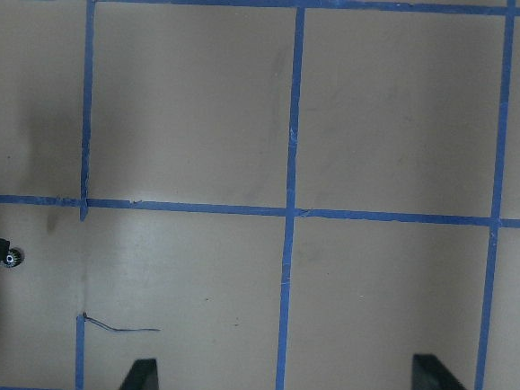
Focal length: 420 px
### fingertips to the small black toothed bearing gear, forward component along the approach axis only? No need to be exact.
33 cm

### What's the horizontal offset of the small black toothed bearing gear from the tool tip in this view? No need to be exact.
29 cm to the left

